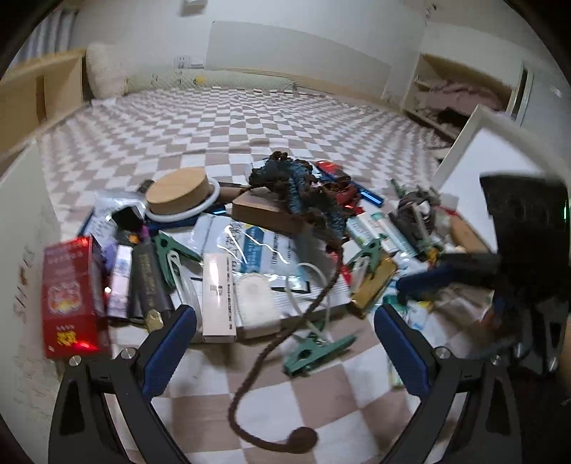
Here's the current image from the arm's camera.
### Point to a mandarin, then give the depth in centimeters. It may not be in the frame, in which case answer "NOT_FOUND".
NOT_FOUND

### The spot at pixel column 144, row 304 from the spot at pixel column 207, row 344, distance?
distance from the spot at pixel column 144, row 304 to the spot at pixel column 207, row 344 is roughly 5.1 cm

### How far is the white oval case from me, looking through this camera? It may not be in the frame, in which case answer "NOT_FOUND".
Measured from the camera, the white oval case is 14.3 cm away.

### Looking at this photo, what's the depth of the round wooden lid? It may not be in the frame, in which case answer "NOT_FOUND".
The range from the camera to the round wooden lid is 18.0 cm.

### closer to camera: the spot at pixel column 300, row 170 or the spot at pixel column 289, row 117?
Between the spot at pixel column 300, row 170 and the spot at pixel column 289, row 117, the one that comes first in depth is the spot at pixel column 300, row 170.

